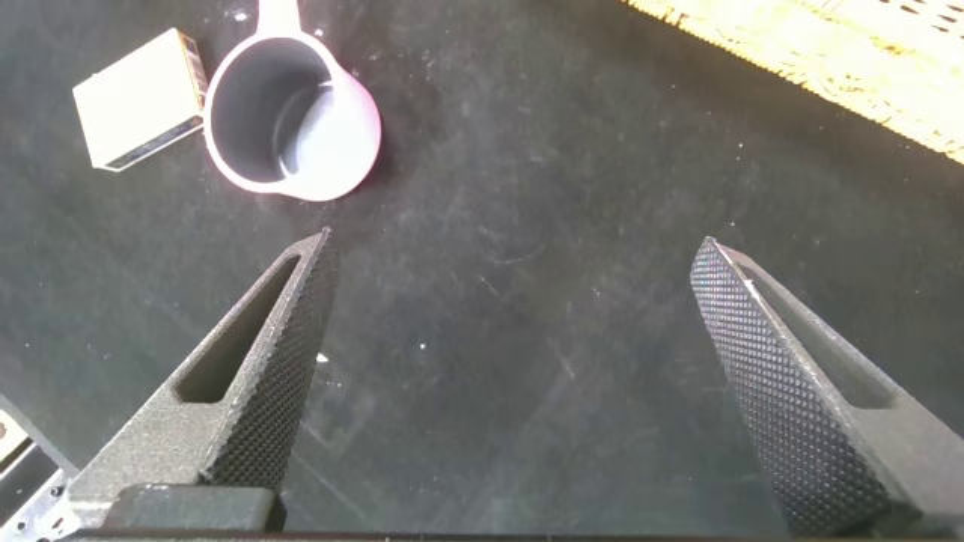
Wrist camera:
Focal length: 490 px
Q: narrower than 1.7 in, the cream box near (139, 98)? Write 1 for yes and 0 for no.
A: 0
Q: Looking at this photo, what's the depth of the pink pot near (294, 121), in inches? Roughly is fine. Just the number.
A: 13
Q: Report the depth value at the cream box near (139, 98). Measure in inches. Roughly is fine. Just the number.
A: 13
